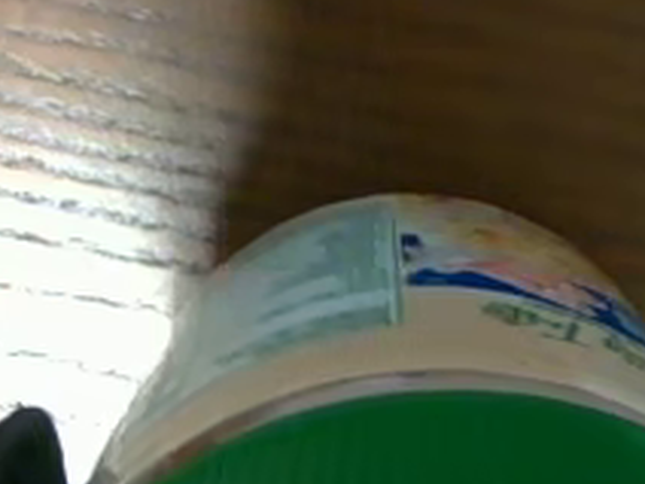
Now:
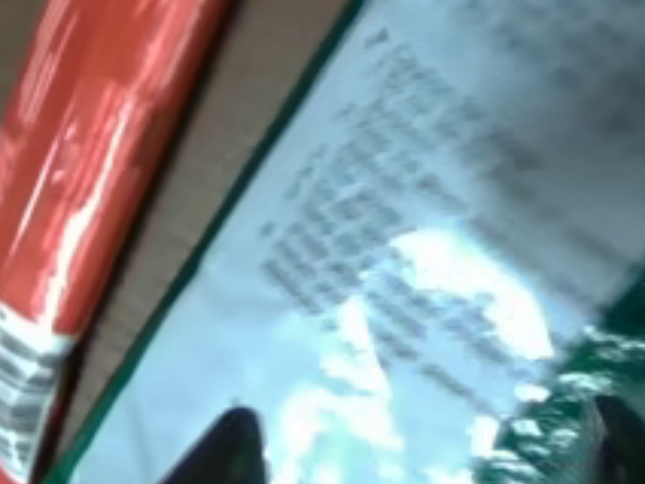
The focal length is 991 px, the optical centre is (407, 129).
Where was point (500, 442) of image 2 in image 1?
out of view
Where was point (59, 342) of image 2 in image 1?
out of view
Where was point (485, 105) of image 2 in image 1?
out of view
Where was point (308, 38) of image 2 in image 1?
out of view
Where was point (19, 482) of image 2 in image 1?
out of view
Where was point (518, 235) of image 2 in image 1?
out of view
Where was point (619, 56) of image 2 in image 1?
out of view
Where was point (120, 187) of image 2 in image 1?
out of view
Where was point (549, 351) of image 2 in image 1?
out of view
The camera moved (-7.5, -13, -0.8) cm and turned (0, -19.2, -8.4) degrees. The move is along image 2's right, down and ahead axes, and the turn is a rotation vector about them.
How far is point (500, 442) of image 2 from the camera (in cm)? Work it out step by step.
Match in image 1: out of view, so can't triangulate
Depth by eye ≈ 13.4 cm
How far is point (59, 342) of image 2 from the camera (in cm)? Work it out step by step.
Match in image 1: out of view, so can't triangulate
Depth by eye ≈ 16.2 cm
